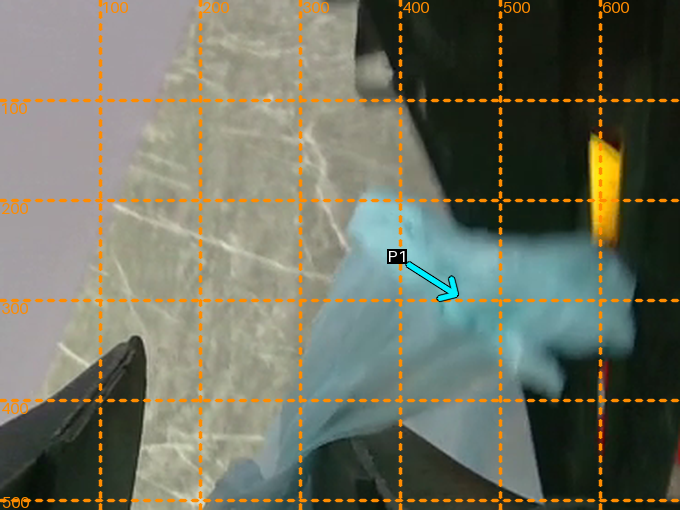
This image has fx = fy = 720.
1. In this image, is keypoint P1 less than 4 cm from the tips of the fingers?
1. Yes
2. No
2
